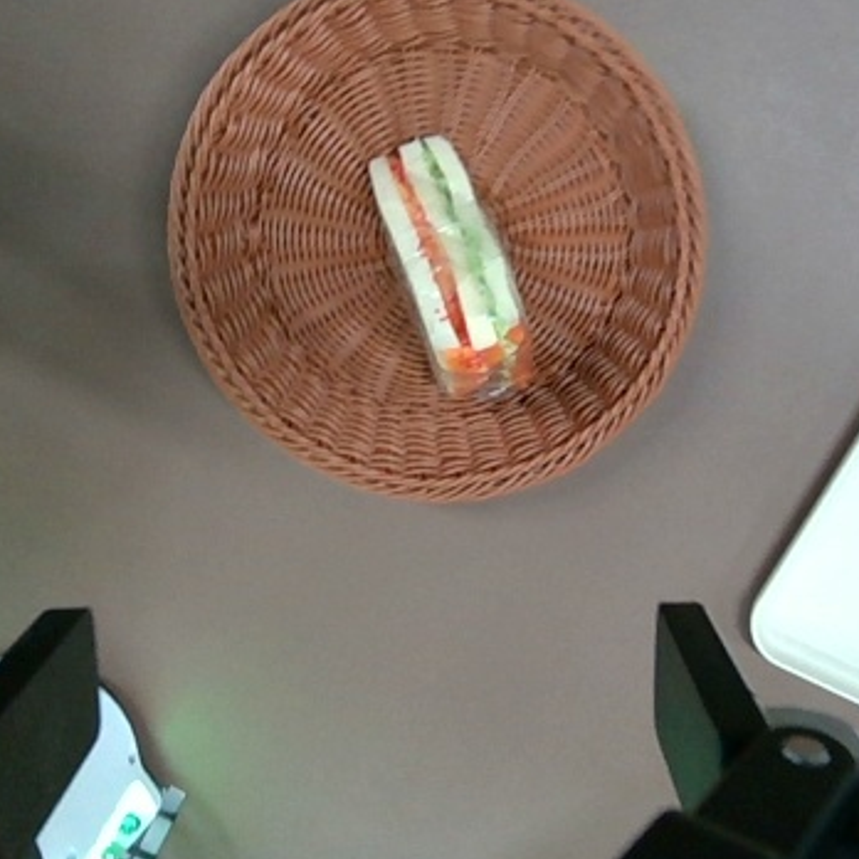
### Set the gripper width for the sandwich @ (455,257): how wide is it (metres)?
About 0.051 m

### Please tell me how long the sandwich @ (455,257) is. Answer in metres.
About 0.144 m

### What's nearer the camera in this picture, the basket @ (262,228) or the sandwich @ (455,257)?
The sandwich

